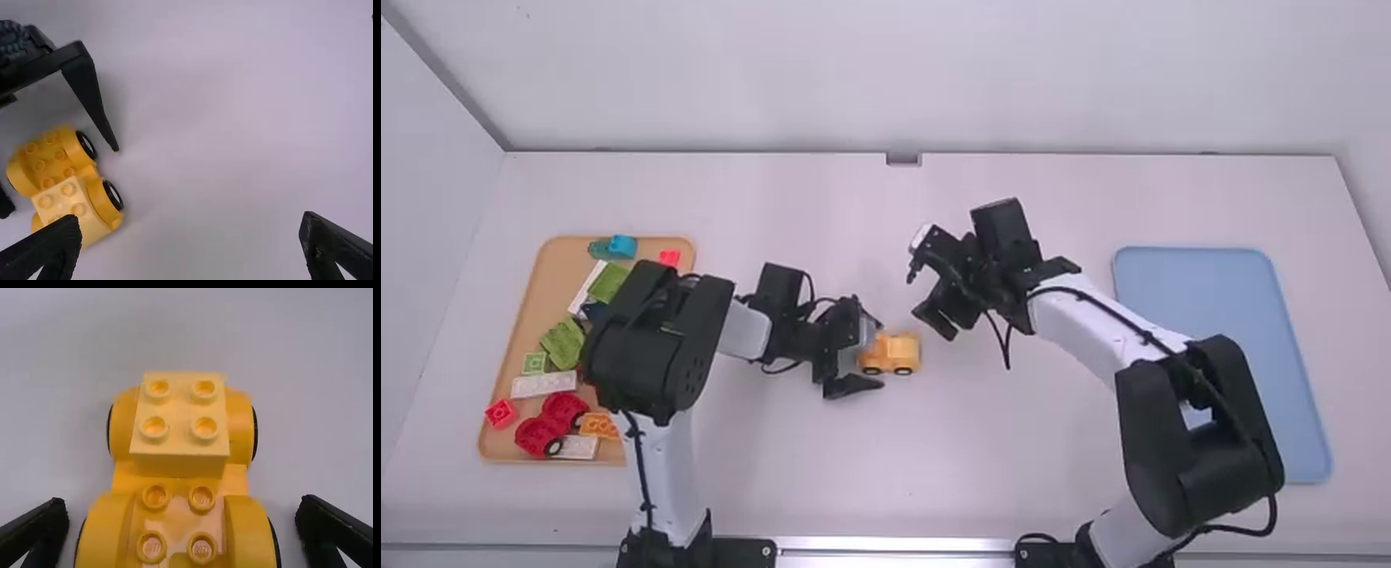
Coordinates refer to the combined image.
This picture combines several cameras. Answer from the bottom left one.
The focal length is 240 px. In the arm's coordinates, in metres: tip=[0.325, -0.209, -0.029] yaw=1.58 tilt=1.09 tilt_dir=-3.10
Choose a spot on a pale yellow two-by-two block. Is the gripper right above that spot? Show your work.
Pale yellow two-by-two block: at (180, 421)
Spot straight below the gripper: (183, 509)
Offset right in the picture ≈ 0.000 m
Offset up in the picture ≈ 0.022 m
Picture right, in the arm's axes = (cos(yaw), sin(yaw)) = (cos(1.58), sin(1.58)) = (-0.009, 1.000)
Picture up, in the arm's axes = (-sin(yaw), cos(yaw)) = (-1.000, -0.009)
Move = offset right × picture right + offset up × picture up = 0.000 × (-0.009, 1.000) + 0.022 × (-1.000, -0.009) = (-0.022, 0.000) m
Goal = tip + move = (0.325, -0.209) + (-0.022, 0.000) = (0.303, -0.209) m
Distance to move = √((-0.022)² + 0.000²) = 0.022 m
Lined up (within 0.02 m)? 0.022 ≥ 0.02, so no
